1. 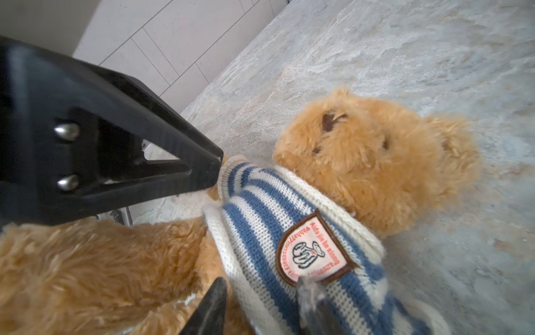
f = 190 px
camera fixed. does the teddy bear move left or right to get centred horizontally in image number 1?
left

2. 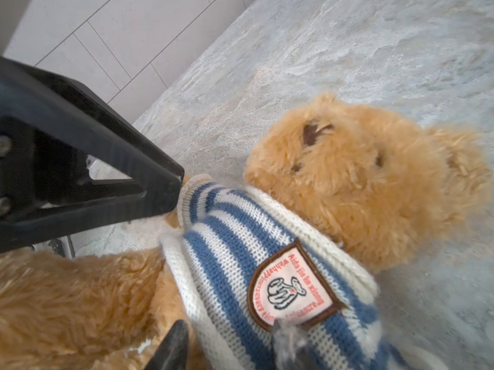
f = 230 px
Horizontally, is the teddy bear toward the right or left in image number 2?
right

